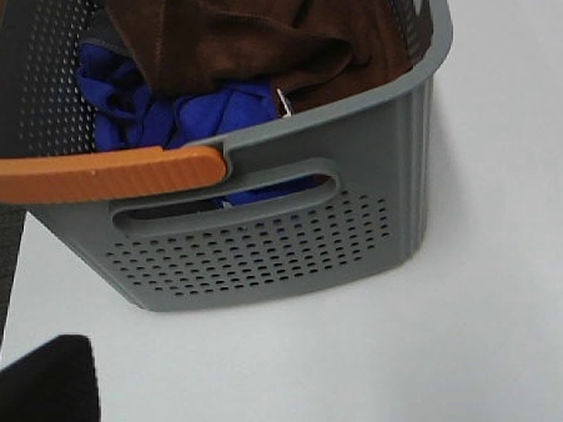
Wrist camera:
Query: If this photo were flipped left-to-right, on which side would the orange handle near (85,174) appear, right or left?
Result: right
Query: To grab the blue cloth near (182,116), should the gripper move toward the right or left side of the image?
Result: left
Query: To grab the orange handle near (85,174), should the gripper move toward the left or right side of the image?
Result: left
